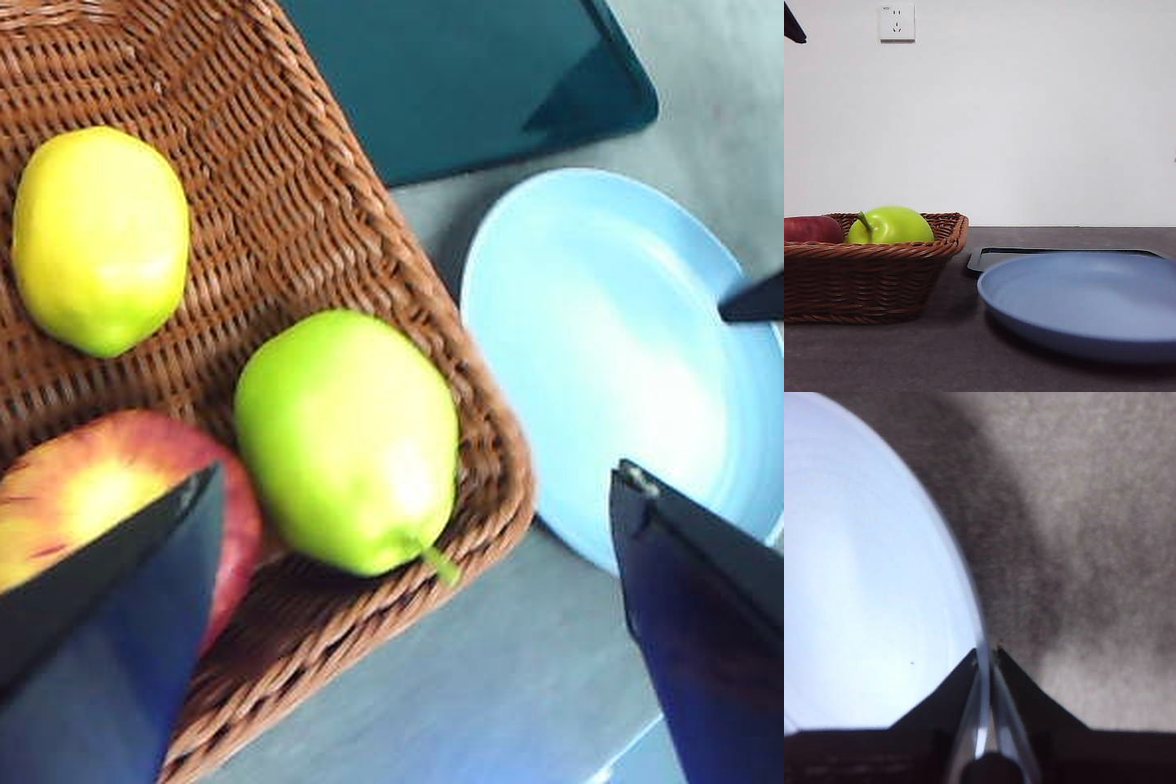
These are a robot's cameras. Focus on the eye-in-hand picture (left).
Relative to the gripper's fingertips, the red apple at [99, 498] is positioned 3in left, 2in down and 3in forward.
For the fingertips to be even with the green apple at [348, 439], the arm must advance 5in.
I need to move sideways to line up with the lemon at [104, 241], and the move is 4in left.
